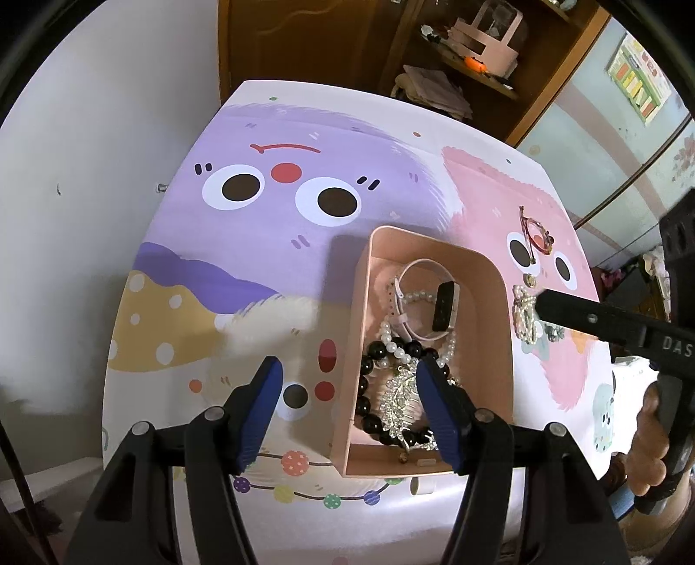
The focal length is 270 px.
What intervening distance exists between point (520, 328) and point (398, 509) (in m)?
0.22

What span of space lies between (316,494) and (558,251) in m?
0.47

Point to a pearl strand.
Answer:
[398, 352]

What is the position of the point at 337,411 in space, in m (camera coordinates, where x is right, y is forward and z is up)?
(-0.006, 0.186, -0.087)

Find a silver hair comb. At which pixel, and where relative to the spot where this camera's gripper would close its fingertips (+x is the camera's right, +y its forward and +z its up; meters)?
[398,396], offset (0.037, 0.047, -0.037)

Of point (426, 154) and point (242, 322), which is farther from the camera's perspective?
point (426, 154)

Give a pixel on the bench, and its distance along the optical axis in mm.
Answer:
(304,130), 301 mm

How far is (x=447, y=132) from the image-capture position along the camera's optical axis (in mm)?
383

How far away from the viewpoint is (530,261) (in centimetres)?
30.2

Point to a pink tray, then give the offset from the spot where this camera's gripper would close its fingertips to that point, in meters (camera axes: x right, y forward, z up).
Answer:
(503,314), offset (0.135, 0.071, 0.019)

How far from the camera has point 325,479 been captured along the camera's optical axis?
0.16 metres

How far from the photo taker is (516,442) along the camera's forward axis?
0.06 metres

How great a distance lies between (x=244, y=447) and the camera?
6.7cm

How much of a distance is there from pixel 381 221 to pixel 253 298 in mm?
147

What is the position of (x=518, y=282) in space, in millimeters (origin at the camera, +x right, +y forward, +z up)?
(213, 280, 16)

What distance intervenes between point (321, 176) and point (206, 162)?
137 millimetres

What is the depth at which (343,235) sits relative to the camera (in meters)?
0.25

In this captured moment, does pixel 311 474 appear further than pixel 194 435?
Yes

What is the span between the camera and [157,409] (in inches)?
6.07

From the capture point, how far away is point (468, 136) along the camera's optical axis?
402mm

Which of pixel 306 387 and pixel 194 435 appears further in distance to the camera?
pixel 306 387

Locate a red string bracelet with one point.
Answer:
(537, 230)

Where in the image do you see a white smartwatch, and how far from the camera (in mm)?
[439,299], 222 mm
